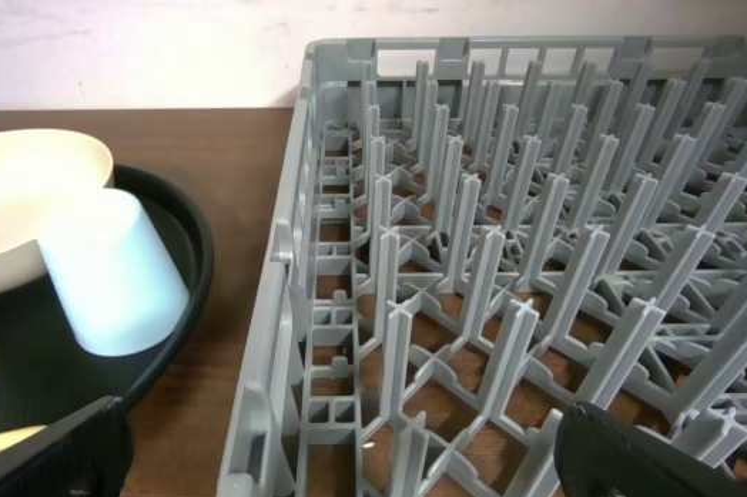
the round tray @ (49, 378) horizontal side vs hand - left
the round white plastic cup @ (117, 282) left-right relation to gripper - left
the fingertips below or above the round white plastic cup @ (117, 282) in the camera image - below
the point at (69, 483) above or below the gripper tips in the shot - below
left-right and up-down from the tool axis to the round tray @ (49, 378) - 0.179 metres to the left and 0.112 metres down
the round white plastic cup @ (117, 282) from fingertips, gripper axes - 0.130 metres to the left, 0.053 metres down and 0.160 metres forward
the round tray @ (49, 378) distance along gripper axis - 0.148 metres
